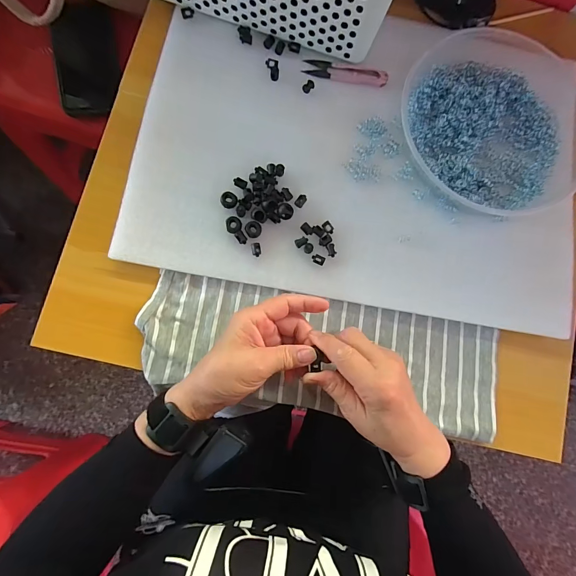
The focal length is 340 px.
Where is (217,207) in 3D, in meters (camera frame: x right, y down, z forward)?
(-0.076, -0.086, 0.373)

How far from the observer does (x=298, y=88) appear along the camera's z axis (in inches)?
15.94

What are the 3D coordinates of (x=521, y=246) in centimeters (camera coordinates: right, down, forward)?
(27.6, -4.8, 39.1)

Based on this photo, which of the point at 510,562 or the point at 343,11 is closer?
the point at 510,562

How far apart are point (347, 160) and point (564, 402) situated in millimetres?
382

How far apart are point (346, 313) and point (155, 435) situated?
8.75 inches

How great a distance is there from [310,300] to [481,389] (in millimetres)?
230

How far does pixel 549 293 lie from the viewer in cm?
38.6

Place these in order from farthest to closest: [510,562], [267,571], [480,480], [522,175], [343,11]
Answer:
1. [480,480]
2. [522,175]
3. [343,11]
4. [510,562]
5. [267,571]

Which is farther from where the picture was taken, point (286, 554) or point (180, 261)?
point (180, 261)

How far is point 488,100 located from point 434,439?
0.394 metres

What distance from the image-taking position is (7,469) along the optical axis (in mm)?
856

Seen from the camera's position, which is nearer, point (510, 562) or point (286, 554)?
point (286, 554)

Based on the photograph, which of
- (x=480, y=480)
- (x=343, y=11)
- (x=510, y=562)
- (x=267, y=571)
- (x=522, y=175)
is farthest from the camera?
(x=480, y=480)

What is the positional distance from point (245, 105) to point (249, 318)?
25.0 centimetres

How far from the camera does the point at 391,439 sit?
28.5cm

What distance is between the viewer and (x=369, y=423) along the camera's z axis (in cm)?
28.8

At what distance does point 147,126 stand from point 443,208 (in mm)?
347

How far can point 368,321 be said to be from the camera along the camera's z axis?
38.0 centimetres

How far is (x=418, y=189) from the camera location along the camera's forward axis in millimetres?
392

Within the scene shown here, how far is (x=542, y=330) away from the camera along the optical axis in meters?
0.382

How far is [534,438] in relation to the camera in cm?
38.6

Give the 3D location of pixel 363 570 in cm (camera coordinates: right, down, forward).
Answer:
(5.7, 21.5, 25.0)
